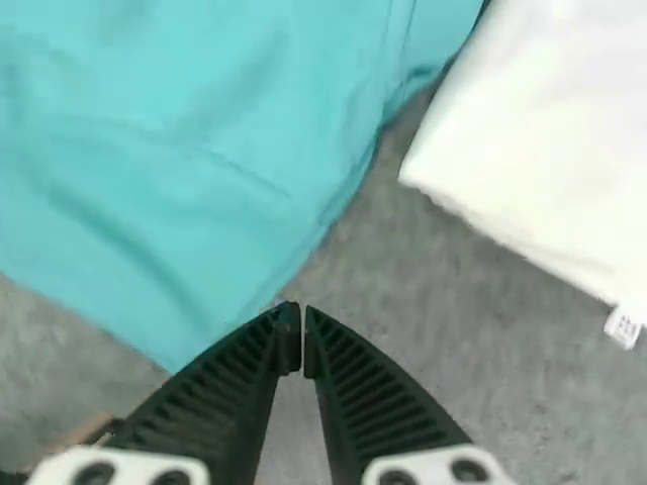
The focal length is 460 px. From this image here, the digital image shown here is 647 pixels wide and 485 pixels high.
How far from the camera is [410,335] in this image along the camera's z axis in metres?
0.22

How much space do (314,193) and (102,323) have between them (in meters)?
0.12

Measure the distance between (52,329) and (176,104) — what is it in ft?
0.41

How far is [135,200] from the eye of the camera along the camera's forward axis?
19.7cm

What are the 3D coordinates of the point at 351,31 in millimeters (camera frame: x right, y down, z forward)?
(12, -80, 178)

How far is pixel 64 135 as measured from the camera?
7.37 inches

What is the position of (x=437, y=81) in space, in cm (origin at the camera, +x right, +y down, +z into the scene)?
(4.7, -6.3, 18.4)

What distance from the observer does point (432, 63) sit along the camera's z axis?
0.18 m

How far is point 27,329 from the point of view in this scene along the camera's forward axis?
21.8 cm

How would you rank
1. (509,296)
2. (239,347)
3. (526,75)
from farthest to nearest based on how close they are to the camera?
(509,296)
(526,75)
(239,347)

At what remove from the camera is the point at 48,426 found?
23.7cm

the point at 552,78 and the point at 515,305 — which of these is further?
the point at 515,305

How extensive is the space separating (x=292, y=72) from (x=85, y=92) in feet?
0.27

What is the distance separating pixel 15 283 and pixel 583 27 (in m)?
0.26

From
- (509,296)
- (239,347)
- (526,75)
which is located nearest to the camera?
(239,347)

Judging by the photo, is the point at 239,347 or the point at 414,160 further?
the point at 414,160

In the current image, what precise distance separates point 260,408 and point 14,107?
164 millimetres

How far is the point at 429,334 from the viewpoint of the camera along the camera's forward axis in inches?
8.81

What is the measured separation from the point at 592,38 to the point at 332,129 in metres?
0.10

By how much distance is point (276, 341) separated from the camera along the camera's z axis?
11.8 centimetres

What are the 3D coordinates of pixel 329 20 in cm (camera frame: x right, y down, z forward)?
(0.4, -8.4, 17.8)

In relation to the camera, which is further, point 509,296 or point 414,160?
point 509,296

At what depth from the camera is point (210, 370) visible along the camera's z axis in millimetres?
103
